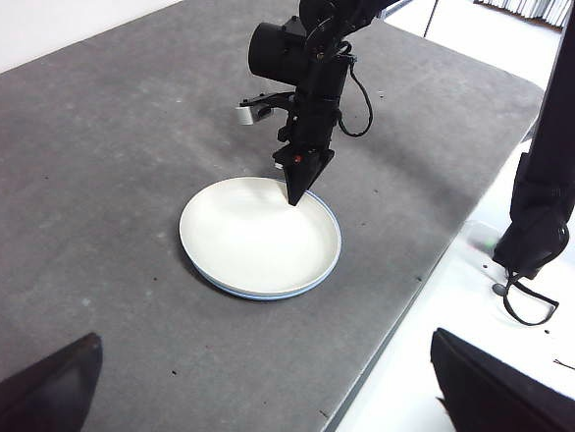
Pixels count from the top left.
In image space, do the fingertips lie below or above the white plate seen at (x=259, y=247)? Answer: Below.
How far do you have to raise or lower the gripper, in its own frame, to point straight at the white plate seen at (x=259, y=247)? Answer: Down by 5.7 inches.
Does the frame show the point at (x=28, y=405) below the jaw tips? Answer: Yes.
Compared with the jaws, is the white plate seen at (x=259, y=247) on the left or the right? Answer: Left.
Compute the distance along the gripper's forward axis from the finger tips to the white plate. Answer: Approx. 16.8 inches.
